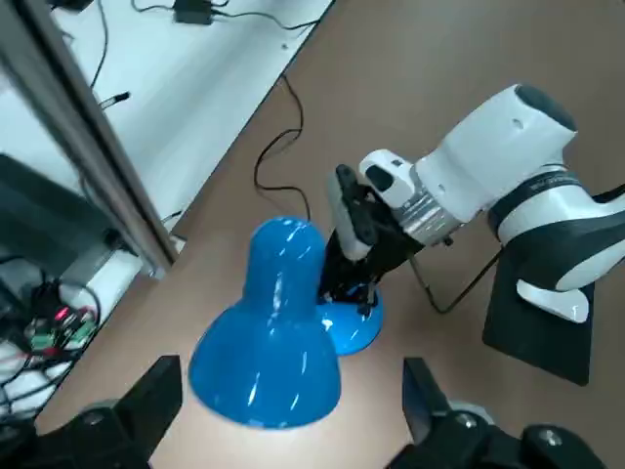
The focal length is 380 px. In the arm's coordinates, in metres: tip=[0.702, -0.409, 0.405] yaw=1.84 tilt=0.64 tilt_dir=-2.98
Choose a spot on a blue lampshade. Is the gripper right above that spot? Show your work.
Blue lampshade: at (264, 368)
Where the gripper would land: (292, 388)
Error right in the image ≈ -0.018 m
Error up in the image ≈ 0.011 m
Image right, in the arm's axes = (cos(yaw), sin(yaw)) = (cos(1.84), sin(1.84)) = (-0.266, 0.964)
Image up, in the arm's axes = (-sin(yaw), cos(yaw)) = (-0.964, -0.266)
Move = error right × image right + error up × image up = -0.018 × (-0.266, 0.964) + 0.011 × (-0.964, -0.266) = (-0.006, -0.020) m
Target = tip + move = (0.702, -0.409) + (-0.006, -0.020) = (0.696, -0.429) m
Distance to move = √((-0.006)² + (-0.020)²) = 0.021 m
Lined up (within 0.02 m)? 0.021 ≥ 0.02, so no
